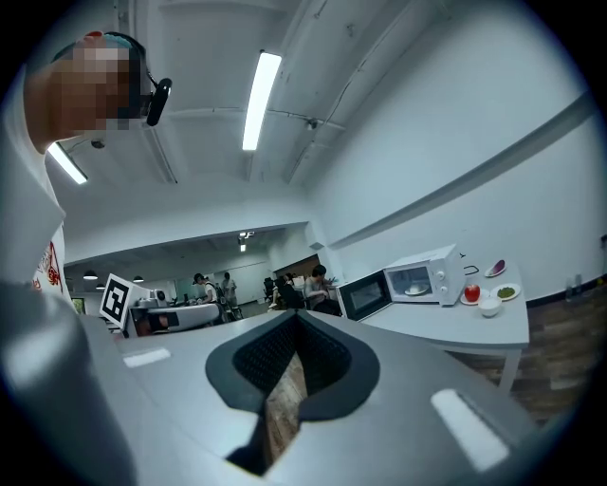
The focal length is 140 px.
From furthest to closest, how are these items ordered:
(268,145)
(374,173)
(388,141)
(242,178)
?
(242,178) > (268,145) > (374,173) > (388,141)

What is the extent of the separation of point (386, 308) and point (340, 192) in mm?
2045

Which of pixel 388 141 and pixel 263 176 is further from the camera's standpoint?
pixel 263 176

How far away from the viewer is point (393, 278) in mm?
890

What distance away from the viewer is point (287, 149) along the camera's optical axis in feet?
8.037

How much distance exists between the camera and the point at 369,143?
166.9 cm

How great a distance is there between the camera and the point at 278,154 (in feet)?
8.211

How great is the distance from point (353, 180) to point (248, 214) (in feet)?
6.567

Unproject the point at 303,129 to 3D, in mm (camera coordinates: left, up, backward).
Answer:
(-17, 1864, -2057)

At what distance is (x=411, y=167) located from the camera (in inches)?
50.74

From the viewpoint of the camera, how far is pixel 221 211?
248.2cm

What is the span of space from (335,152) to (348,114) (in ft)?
2.218

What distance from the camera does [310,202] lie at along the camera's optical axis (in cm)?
331.4

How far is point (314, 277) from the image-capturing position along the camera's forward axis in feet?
7.432

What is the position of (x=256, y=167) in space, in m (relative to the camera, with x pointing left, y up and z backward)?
(0.909, 1.430, -2.561)

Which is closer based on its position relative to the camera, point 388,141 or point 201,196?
point 388,141

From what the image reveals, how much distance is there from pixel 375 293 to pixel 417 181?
1.345m

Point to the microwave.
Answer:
(422,278)
